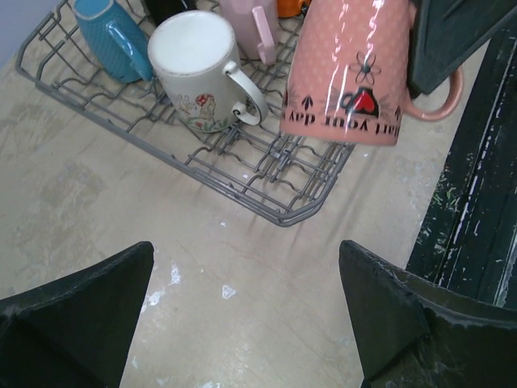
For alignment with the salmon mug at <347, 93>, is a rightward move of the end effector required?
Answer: yes
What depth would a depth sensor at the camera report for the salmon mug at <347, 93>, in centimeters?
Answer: 15.7 centimetres
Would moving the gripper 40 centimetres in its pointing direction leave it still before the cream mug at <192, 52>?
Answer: no
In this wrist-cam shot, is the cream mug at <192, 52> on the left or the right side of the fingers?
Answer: left
